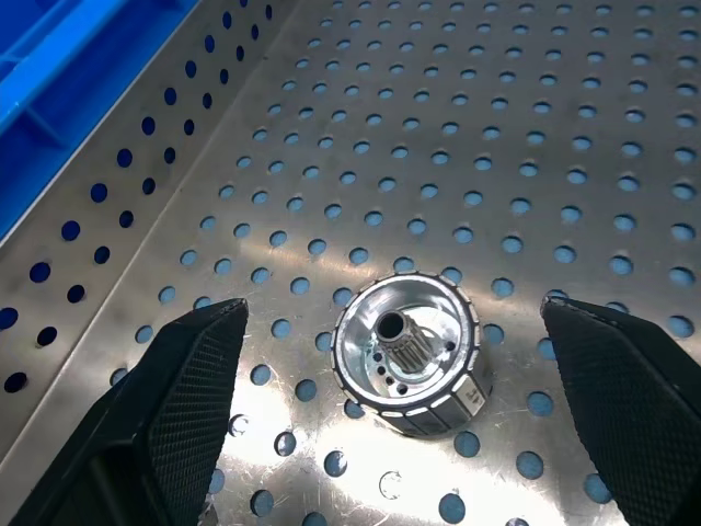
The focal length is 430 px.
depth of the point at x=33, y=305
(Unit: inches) About 5.4 inches
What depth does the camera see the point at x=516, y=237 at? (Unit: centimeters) About 14.8 centimeters
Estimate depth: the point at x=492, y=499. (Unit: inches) About 4.3 inches
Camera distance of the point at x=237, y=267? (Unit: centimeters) About 16.1 centimeters
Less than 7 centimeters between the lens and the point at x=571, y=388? No
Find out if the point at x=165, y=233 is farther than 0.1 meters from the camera Yes
